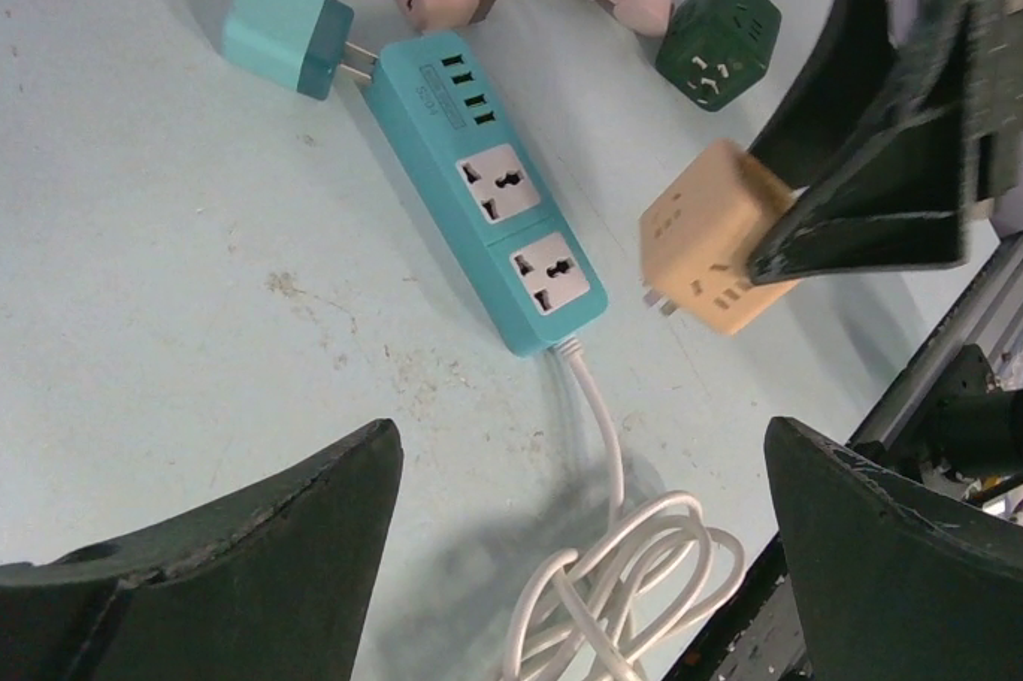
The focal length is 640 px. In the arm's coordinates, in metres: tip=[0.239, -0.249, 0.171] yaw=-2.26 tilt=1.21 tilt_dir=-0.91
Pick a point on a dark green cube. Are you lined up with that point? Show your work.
Dark green cube: at (719, 48)
Spot straight below the gripper: (397, 478)
Offset right in the picture: about 0.163 m
Offset up in the picture: about 0.266 m
Picture right, in the arm's axes = (cos(yaw), sin(yaw)) = (cos(-2.26), sin(-2.26)) = (-0.636, -0.772)
Picture up, in the arm's axes = (-sin(yaw), cos(yaw)) = (0.772, -0.636)
Move = offset right * picture right + offset up * picture up = 0.163 * (-0.636, -0.772) + 0.266 * (0.772, -0.636) = (0.102, -0.295) m
Target = tip + move = (0.239, -0.249) + (0.102, -0.295) = (0.341, -0.544) m
Length of the move = sqrt(0.102^2 + (-0.295)^2) = 0.312 m
Lined up (within 0.02 m)? 0.312 >= 0.02, so no
